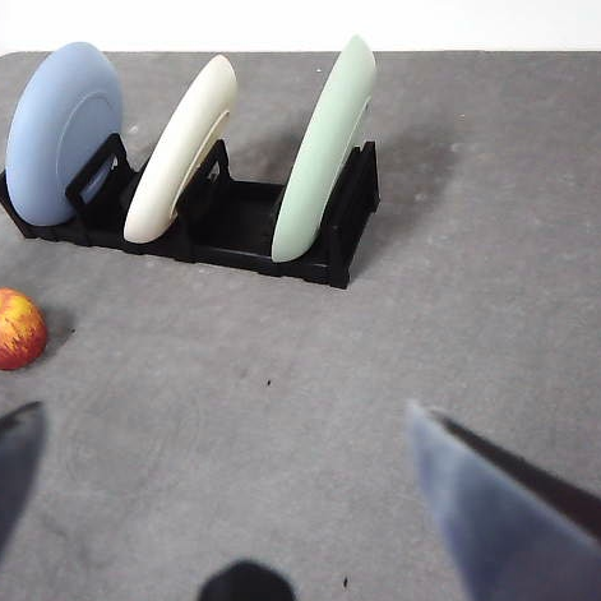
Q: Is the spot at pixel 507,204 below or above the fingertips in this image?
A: above
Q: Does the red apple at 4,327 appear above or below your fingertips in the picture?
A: above
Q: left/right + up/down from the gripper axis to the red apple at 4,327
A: 21.0 cm to the left and 13.3 cm down
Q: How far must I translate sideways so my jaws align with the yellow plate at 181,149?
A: 4.7 cm to the left
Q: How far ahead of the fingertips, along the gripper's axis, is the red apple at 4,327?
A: 35.9 cm
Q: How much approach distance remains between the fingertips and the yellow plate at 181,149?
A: 37.5 cm
